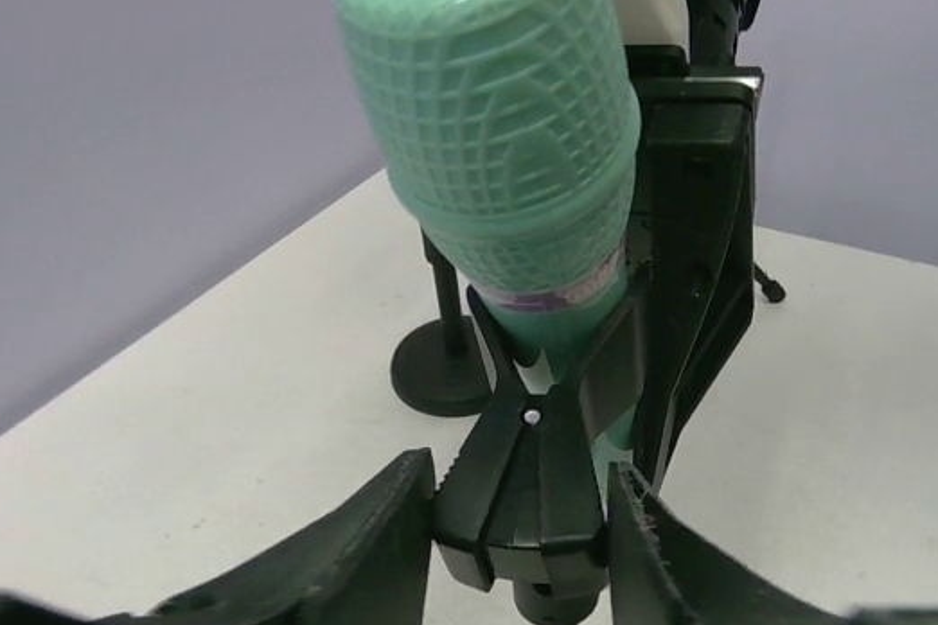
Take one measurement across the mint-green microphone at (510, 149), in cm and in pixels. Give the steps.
Physical size ≈ 4.7 cm
Edges: (391, 178), (639, 119)
Apparent size = sqrt((639 - 391)^2 + (178 - 119)^2) = 255 px
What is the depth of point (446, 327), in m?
0.547
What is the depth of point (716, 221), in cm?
17.7
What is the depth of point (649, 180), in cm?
17.4
